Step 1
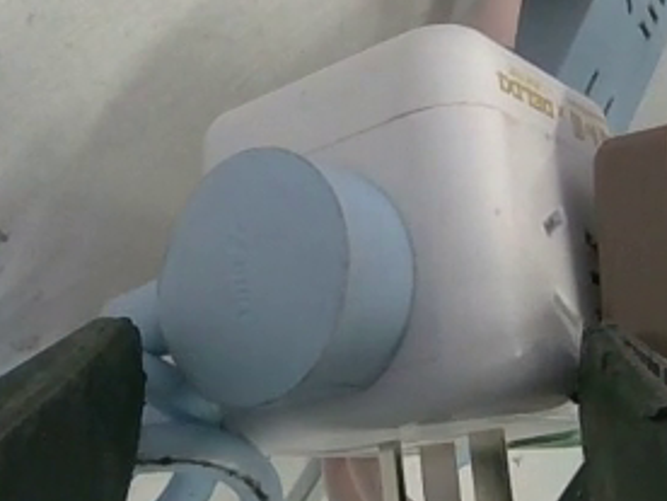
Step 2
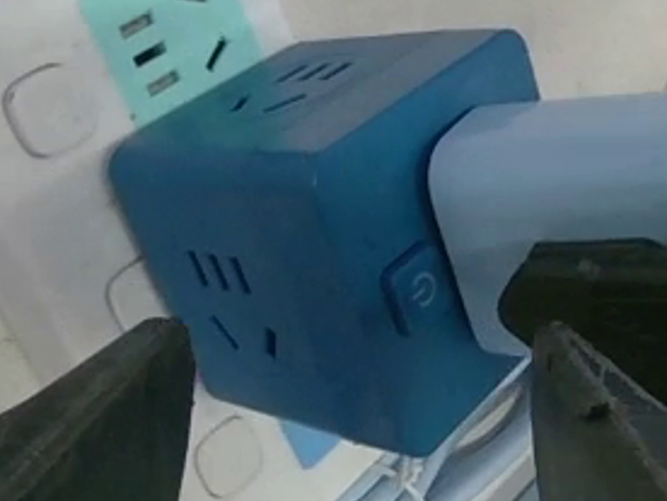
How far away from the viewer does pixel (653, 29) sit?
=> Around 14.5in.
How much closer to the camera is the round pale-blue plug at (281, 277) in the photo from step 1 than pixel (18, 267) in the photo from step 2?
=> 2.4in.
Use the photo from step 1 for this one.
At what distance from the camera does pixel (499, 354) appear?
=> Around 5.5in.
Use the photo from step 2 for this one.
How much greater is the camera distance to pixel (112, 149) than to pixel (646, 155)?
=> Around 2.4in.
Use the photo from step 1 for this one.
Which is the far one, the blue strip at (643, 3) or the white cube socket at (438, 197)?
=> The blue strip.
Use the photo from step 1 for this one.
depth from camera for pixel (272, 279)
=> Around 5.6in.
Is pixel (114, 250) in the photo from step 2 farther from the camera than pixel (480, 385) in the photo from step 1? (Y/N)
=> Y.
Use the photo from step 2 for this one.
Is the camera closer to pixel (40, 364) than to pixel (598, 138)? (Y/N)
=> N.
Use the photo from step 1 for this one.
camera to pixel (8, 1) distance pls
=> Around 7.3in.
